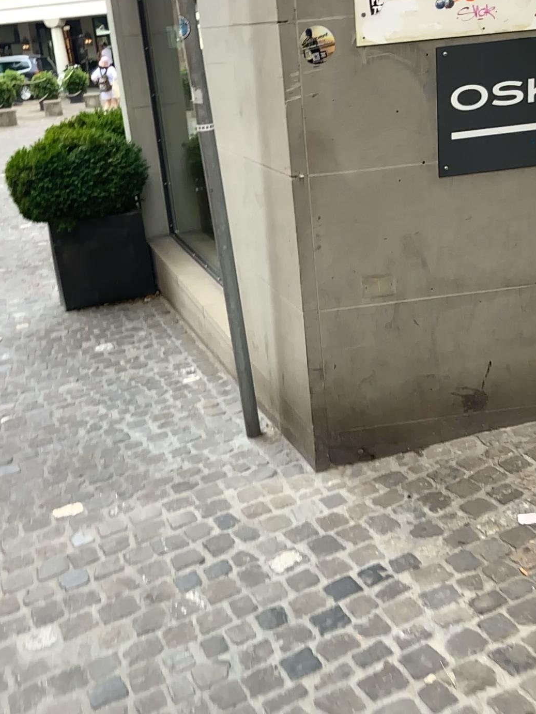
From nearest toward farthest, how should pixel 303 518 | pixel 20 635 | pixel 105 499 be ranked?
pixel 20 635
pixel 303 518
pixel 105 499

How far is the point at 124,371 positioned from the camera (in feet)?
14.2

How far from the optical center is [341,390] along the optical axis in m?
2.90

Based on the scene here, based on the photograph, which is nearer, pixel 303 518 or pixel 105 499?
pixel 303 518

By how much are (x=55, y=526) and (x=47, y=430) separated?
894 millimetres

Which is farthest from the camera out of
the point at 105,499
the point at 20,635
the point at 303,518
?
the point at 105,499

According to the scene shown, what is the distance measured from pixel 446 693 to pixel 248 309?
1.77m

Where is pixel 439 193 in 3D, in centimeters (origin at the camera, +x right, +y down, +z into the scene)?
(56, -54, 267)

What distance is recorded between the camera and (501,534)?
2.42 metres

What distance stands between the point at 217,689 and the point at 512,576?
83 centimetres

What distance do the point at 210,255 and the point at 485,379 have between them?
6.24ft

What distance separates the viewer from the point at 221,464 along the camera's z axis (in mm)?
3181

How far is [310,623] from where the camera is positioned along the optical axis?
2.20 meters

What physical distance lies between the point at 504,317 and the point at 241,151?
1118 mm

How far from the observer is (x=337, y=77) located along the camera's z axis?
8.19ft

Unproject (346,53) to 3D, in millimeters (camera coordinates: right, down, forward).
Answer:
(238, -929, 2470)

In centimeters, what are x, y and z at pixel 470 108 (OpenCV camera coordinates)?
(64, -79, 257)

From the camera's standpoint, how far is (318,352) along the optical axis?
2.84 m

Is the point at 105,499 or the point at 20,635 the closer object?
the point at 20,635

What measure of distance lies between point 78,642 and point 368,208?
156cm

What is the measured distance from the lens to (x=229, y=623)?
2259 millimetres

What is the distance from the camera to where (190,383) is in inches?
159
